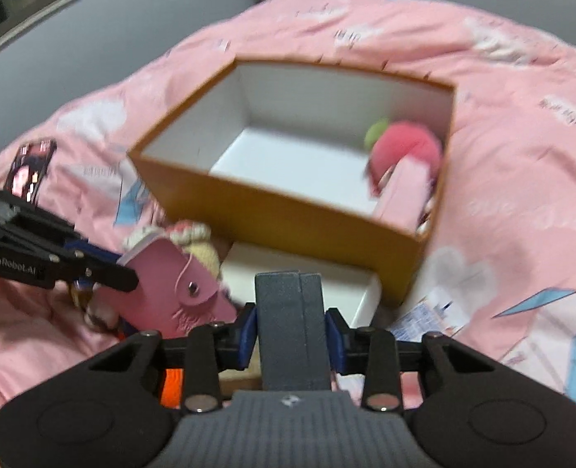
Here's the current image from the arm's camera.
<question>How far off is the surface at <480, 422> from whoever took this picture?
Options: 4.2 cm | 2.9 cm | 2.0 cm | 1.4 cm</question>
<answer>4.2 cm</answer>
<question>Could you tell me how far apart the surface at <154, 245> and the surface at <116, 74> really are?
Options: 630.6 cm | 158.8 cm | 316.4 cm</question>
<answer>158.8 cm</answer>
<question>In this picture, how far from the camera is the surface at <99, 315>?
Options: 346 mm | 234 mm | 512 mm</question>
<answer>234 mm</answer>
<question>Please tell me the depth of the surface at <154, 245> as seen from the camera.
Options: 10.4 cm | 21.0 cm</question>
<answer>21.0 cm</answer>
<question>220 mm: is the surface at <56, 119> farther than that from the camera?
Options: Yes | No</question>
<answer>Yes</answer>
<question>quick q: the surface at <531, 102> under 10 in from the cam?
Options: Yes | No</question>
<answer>No</answer>
